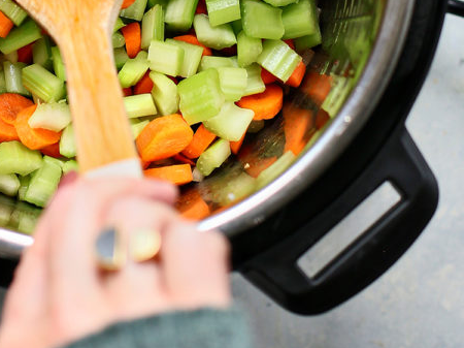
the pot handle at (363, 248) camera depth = 44.1 cm
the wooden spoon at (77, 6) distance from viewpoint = 46.6 cm
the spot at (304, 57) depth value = 49.9 cm
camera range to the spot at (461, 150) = 55.3 cm
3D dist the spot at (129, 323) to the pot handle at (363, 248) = 15.8 cm
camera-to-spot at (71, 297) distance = 31.2 cm
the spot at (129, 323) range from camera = 31.0 cm
